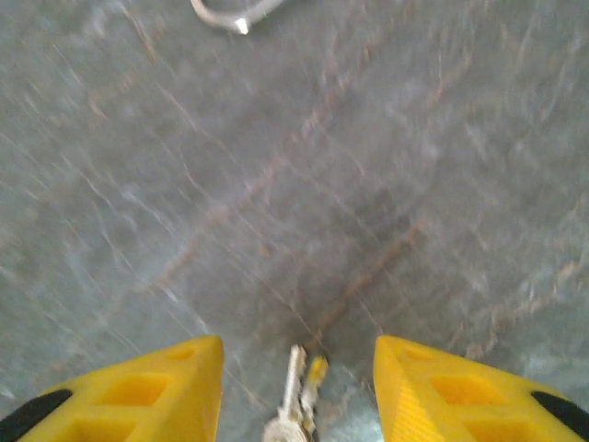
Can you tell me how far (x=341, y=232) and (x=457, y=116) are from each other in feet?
0.17

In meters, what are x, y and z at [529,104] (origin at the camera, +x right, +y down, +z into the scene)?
(0.069, -0.034, 0.106)

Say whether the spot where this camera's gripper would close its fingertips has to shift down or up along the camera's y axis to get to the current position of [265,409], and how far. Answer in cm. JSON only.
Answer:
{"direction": "down", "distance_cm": 3.0}

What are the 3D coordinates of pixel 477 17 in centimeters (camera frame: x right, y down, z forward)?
(5.5, -6.2, 11.0)

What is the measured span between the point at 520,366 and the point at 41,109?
0.633 ft

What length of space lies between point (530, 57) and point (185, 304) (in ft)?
0.45

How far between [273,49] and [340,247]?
0.07 metres

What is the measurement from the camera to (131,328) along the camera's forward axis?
0.13 m

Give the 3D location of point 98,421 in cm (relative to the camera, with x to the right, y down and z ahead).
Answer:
(-3.3, 3.4, 5.9)

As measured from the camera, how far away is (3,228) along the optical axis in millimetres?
145

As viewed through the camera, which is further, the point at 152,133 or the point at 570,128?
the point at 152,133

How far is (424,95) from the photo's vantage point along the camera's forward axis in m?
0.11

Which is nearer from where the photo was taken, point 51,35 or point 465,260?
point 465,260

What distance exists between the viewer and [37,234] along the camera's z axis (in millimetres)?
142

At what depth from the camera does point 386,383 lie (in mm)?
82

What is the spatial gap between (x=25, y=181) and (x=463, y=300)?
6.63 inches

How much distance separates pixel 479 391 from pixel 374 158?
0.233ft

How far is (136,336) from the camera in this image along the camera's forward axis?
132 mm

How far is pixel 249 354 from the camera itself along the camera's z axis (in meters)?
0.12

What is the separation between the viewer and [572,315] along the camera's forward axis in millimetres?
103

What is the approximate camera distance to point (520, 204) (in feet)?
0.35

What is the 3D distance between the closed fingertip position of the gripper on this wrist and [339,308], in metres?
0.03

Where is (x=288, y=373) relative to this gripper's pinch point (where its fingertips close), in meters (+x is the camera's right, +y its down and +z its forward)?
(-0.004, 0.017, 0.026)

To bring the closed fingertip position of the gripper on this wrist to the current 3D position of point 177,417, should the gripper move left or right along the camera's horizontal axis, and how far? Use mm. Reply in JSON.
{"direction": "left", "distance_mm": 21}

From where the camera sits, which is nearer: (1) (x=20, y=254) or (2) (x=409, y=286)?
(2) (x=409, y=286)
